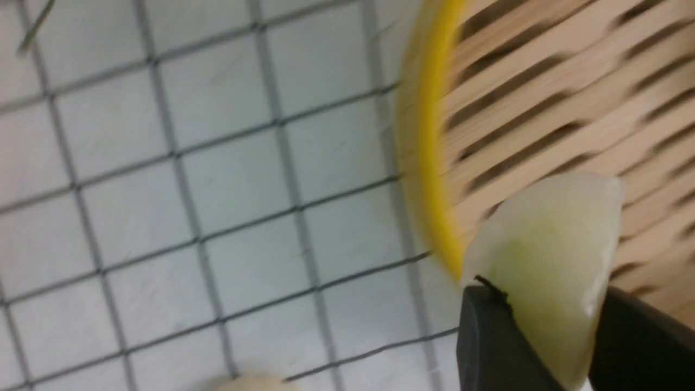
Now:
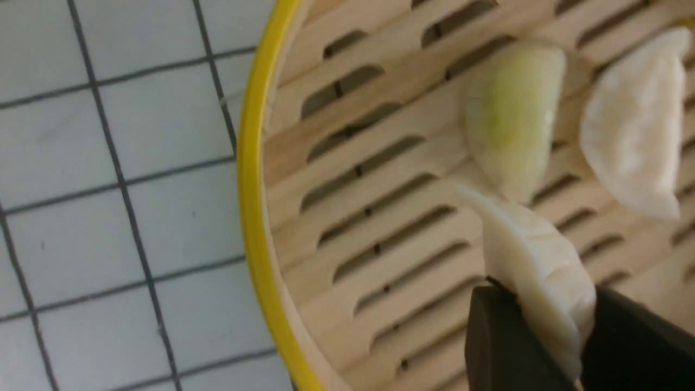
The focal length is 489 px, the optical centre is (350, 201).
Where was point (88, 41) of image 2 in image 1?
out of view
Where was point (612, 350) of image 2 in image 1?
on the gripper
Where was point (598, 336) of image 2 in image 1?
on the gripper
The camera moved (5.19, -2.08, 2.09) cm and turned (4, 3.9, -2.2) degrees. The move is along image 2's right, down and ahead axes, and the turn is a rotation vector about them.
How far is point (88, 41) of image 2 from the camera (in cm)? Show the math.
Match in image 1: out of view, so can't triangulate
Estimated depth ≈ 20.7 cm
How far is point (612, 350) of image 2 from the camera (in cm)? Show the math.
Match in image 1: it moves with the camera, so can't triangulate
Estimated depth ≈ 9.8 cm
